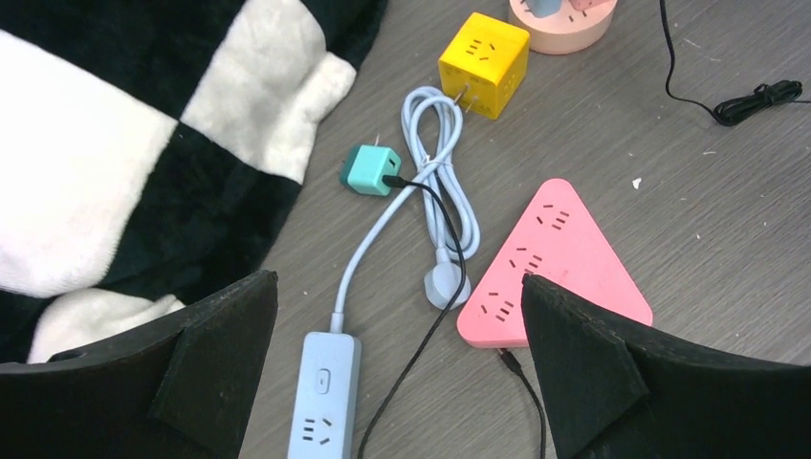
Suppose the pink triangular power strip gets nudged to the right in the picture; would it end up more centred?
No
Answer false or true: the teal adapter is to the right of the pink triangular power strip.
False
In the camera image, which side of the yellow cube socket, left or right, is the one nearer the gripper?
Left
